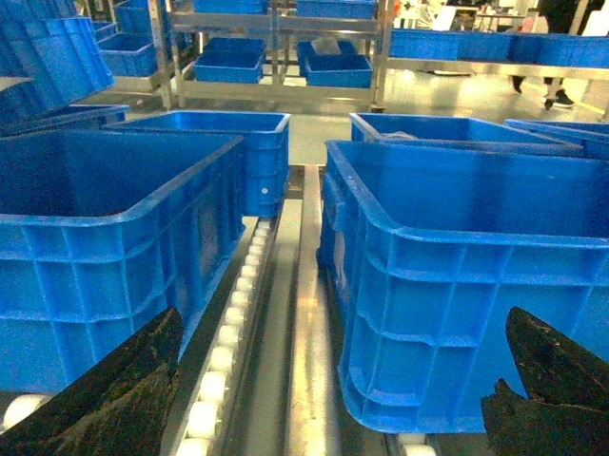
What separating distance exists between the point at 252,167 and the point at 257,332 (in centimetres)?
33.3

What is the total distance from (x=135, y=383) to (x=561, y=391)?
0.090 m

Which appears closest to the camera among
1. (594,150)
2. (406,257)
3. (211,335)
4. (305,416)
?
(406,257)

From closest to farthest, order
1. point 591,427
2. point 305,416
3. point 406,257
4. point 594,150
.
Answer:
point 591,427 → point 406,257 → point 305,416 → point 594,150

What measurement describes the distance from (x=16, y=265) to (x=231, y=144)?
35.0 cm

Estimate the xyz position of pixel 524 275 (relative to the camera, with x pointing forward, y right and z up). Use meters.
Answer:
(0.229, 0.126, -0.024)

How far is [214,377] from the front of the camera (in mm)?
347

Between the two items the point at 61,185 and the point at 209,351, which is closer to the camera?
the point at 209,351

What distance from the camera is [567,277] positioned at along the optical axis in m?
0.232

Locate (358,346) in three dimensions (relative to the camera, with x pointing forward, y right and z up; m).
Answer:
(0.283, 0.033, -0.081)

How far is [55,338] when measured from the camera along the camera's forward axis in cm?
26.7

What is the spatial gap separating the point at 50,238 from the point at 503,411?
0.260 metres

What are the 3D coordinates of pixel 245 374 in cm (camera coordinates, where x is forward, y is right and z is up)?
(39.7, -7.0, -14.3)

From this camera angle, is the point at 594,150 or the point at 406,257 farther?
the point at 594,150

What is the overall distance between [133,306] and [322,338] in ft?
0.662

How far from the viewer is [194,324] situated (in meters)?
0.396

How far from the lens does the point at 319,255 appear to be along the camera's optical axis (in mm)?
551

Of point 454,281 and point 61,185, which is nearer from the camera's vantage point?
point 454,281

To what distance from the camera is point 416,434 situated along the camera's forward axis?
302 mm

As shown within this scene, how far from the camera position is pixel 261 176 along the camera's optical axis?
0.696 meters

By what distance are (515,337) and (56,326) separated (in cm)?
28.6

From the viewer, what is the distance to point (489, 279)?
0.742ft

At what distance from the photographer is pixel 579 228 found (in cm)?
57.4
